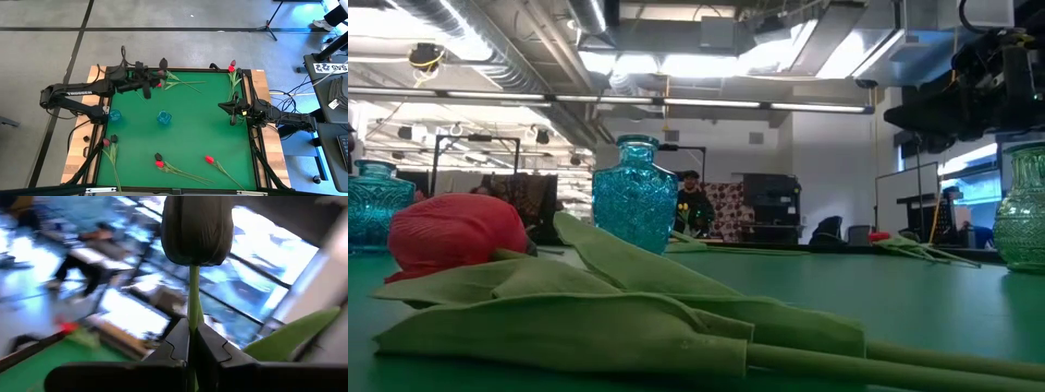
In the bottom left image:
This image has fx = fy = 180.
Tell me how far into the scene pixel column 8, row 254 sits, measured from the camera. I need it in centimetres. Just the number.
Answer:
239.6
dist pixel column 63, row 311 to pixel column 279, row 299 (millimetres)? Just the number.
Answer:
3406
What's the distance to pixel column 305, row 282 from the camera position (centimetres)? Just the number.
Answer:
287.9
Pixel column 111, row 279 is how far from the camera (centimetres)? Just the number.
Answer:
234.6
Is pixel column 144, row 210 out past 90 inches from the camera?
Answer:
yes
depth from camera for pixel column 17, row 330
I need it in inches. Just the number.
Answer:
60.7
